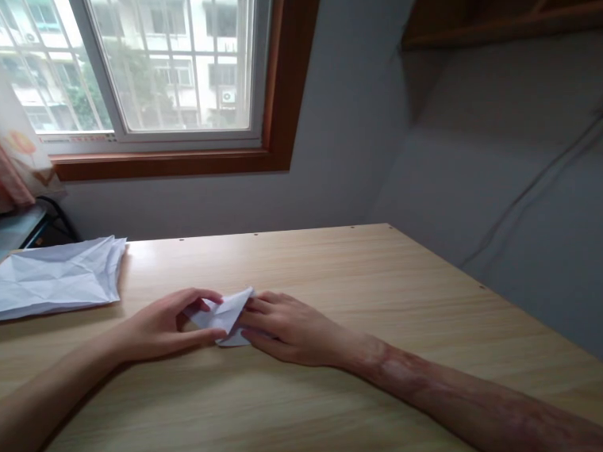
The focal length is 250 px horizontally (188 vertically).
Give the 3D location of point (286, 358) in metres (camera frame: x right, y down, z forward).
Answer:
(-0.017, 0.220, 0.303)

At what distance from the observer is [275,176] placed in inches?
46.24

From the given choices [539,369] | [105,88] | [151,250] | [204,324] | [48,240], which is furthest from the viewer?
[105,88]

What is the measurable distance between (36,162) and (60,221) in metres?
0.316

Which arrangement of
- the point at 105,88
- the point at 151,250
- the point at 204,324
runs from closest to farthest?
the point at 204,324 → the point at 151,250 → the point at 105,88

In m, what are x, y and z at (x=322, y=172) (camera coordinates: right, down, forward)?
(0.079, -0.313, 1.223)

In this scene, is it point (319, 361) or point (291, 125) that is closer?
point (319, 361)

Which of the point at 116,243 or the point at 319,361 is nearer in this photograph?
the point at 319,361

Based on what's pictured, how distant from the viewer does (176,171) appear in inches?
39.15

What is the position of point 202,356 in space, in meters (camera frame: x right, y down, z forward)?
(-0.125, 0.224, 0.289)

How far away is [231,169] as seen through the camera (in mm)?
1080

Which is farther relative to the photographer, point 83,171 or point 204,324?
point 83,171

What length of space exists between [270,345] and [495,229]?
989 mm

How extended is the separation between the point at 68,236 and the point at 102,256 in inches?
30.31

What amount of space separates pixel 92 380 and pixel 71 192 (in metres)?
1.031

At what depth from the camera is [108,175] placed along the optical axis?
0.888 m

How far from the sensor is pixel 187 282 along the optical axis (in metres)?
0.424

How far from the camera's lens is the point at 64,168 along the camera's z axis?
2.666 ft

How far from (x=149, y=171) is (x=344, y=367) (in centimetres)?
106.6

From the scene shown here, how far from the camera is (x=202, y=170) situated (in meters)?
1.028

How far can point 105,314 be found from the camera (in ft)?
1.068

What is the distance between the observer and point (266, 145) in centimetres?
109.7

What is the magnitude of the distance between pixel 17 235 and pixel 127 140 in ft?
1.954
